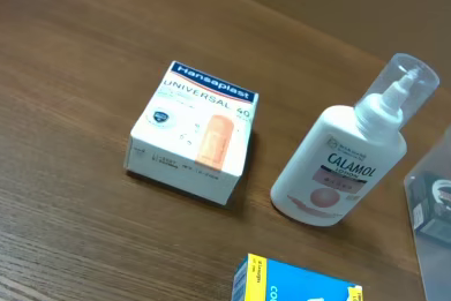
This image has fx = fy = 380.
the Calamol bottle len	5.5 inches
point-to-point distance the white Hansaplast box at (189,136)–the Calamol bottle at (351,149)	4.3 inches
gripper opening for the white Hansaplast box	3.1 inches
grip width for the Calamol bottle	2.3 inches
